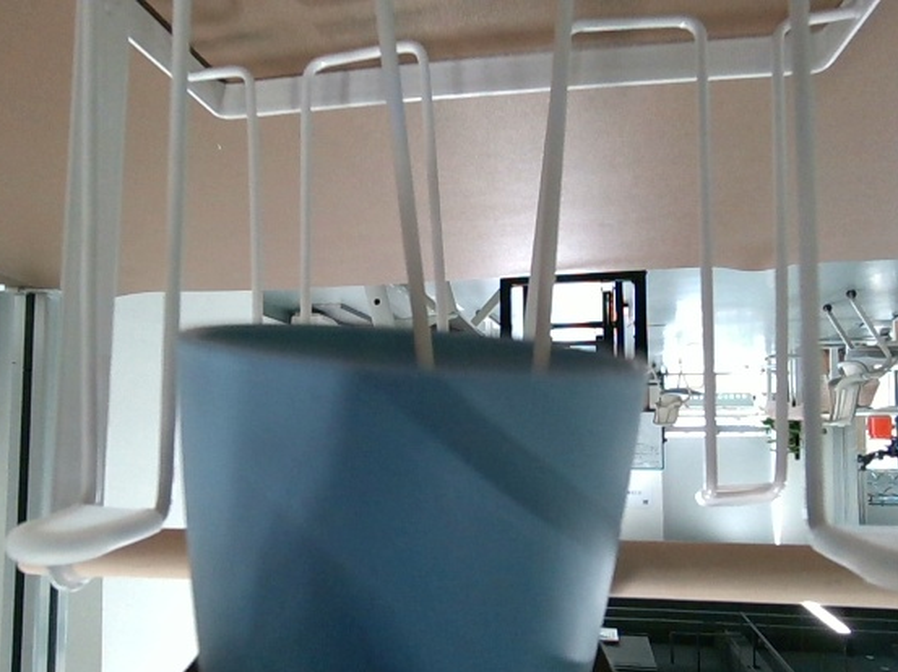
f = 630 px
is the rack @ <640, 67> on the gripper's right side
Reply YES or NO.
YES.
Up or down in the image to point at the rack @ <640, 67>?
Up.
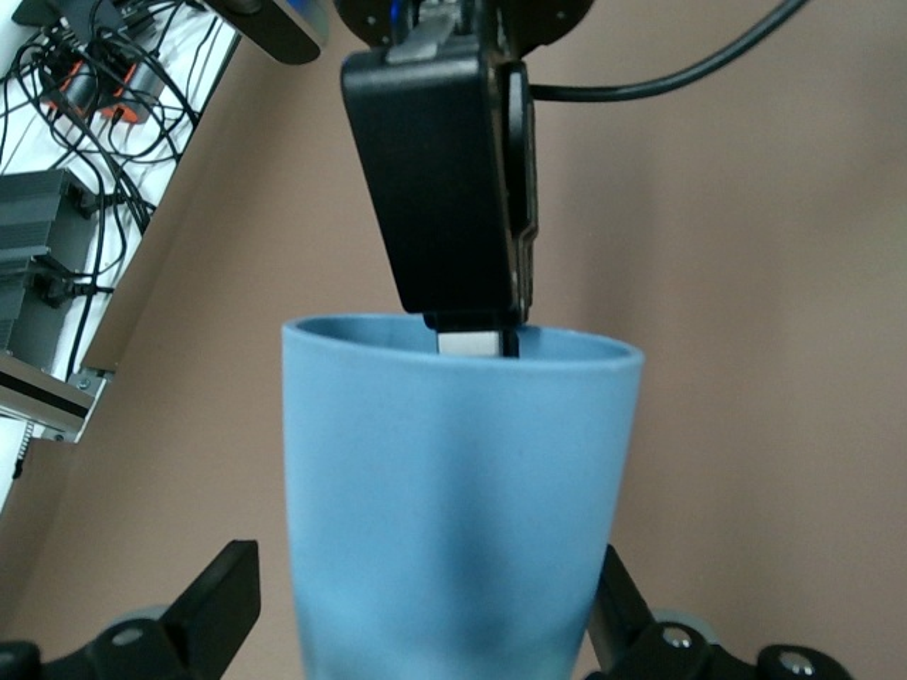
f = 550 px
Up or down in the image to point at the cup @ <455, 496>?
Up.
